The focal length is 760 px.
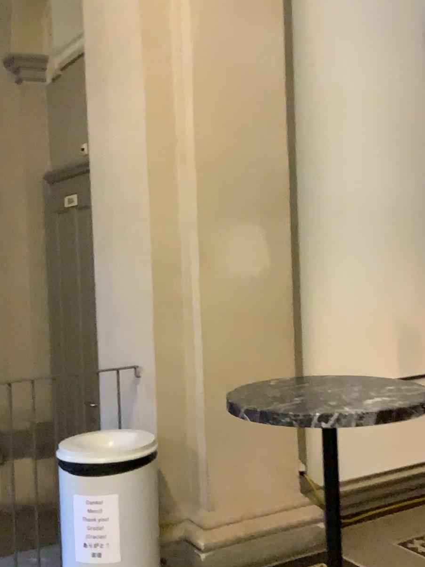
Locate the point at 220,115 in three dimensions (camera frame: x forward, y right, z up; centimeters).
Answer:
(374, 4, 83)

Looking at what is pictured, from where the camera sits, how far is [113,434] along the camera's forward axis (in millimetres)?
3565

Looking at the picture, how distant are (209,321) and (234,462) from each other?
28.9 inches

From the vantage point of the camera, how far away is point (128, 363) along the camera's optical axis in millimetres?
4071

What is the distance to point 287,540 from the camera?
3.88 meters

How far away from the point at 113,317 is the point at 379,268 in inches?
64.9

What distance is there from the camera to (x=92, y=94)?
4386mm

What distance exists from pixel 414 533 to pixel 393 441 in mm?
617

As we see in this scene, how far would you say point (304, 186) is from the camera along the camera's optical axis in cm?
433

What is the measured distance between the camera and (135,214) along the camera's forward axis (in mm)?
3865

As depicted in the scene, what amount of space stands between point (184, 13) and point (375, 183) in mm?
1627

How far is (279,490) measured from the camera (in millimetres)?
3969

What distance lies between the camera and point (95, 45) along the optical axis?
4.32 m

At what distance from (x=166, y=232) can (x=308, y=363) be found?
3.98 ft

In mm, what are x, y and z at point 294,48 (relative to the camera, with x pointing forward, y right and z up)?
(4272, 466, 1341)

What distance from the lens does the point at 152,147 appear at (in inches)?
150

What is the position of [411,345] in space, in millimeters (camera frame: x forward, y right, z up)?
(4751, 1257, -395)

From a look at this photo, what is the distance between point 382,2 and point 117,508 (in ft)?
11.0
